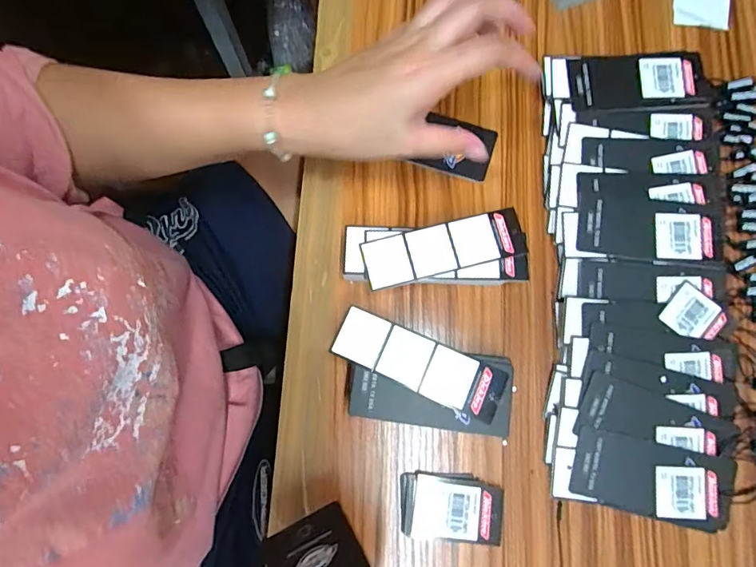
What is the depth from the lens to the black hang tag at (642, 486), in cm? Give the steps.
Edge pixels: (573, 462), (731, 498)
True size across the line of sight ≈ 11.4 cm
Size in pixels = sqrt((731 - 573)^2 + (498 - 462)^2) = 162 px
Focal length ≈ 460 px
Distance = focal length * true size / size in pixels = 460 * 11.4 / 162 = 32.4 cm
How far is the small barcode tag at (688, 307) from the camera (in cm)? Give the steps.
Edge pixels: (670, 299), (718, 334)
True size across the line of sight ≈ 4.4 cm
Size in pixels = sqrt((718 - 670)^2 + (334 - 299)^2) = 59 px
Distance = focal length * true size / size in pixels = 460 * 4.4 / 59 = 34.3 cm
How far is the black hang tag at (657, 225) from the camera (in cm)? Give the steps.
Edge pixels: (576, 223), (722, 237)
True size across the line of sight ≈ 11.2 cm
Size in pixels = sqrt((722 - 576)^2 + (237 - 223)^2) = 147 px
Distance = focal length * true size / size in pixels = 460 * 11.2 / 147 = 35.0 cm
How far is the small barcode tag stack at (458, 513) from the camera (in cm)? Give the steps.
Edge pixels: (399, 504), (503, 512)
True size across the line of sight ≈ 7.3 cm
Size in pixels = sqrt((503 - 399)^2 + (512 - 504)^2) = 104 px
Distance = focal length * true size / size in pixels = 460 * 7.3 / 104 = 32.3 cm
